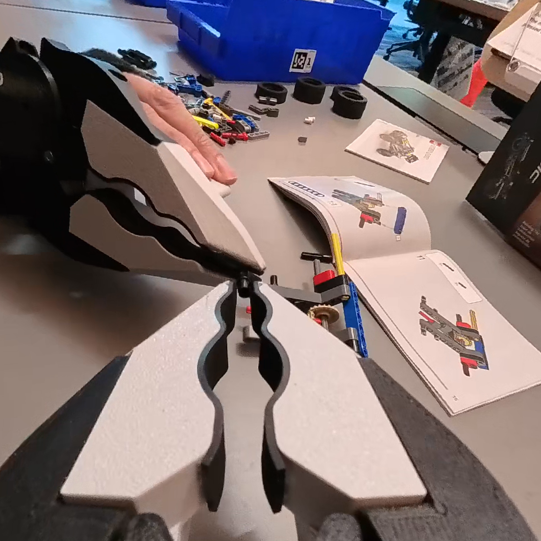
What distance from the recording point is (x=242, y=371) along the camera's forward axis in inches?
8.08

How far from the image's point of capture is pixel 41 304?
209mm

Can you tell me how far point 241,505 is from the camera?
0.499ft

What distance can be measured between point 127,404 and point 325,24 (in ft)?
2.139

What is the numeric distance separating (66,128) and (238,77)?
46.7 cm

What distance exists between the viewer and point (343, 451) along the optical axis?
2.70 inches

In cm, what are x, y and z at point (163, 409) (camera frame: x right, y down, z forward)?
(-2.3, 3.0, 7.5)

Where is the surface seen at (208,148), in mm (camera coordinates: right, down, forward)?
(-37, -69, 227)

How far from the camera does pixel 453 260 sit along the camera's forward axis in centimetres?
34.3

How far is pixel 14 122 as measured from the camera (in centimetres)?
18.2

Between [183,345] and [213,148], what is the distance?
0.523 feet

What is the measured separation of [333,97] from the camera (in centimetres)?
60.7

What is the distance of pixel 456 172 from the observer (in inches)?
19.66

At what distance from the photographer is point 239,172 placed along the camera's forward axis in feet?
1.257

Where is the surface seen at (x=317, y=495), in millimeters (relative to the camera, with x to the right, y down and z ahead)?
(8, 40, 63)
